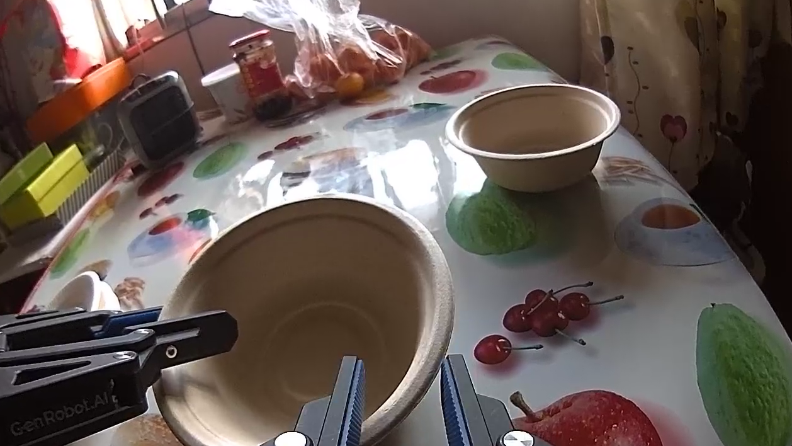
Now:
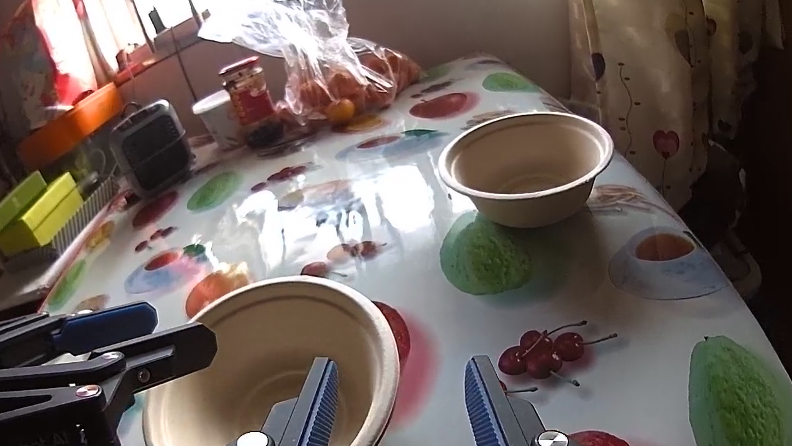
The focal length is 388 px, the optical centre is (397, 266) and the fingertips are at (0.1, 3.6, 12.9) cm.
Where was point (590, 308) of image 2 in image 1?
[596, 271]
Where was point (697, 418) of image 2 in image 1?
[705, 383]
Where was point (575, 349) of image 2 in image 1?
[581, 309]
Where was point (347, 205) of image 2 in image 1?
[352, 171]
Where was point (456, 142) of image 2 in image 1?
[465, 109]
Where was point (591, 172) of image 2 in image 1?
[598, 137]
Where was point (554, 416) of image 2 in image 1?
[559, 374]
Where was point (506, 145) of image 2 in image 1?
[514, 114]
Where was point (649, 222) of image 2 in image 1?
[656, 193]
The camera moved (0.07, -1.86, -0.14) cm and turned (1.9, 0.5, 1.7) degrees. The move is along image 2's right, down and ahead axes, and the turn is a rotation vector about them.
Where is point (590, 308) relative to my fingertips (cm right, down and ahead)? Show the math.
In image 1: (596, 271)
Lens distortion: too large to triangulate
Depth ≈ 20.7 cm
Right of the camera ≈ 11.3 cm
Down from the camera ≈ 2.4 cm
Offset = (right, down, depth) − fingertips = (11.3, 2.4, 20.7) − (0.1, 3.6, 12.9) = (11.2, -1.2, 7.8) cm
Would closing now pinch that exact spot? no
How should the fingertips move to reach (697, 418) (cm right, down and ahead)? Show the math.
In image 1: (705, 383)
Lens distortion: too large to triangulate
Depth ≈ 13.8 cm
Right of the camera ≈ 14.8 cm
Down from the camera ≈ 7.5 cm
Offset = (right, down, depth) − fingertips = (14.8, 7.5, 13.8) − (0.1, 3.6, 12.9) = (14.7, 3.9, 0.9) cm
Would closing now pinch that exact spot? no
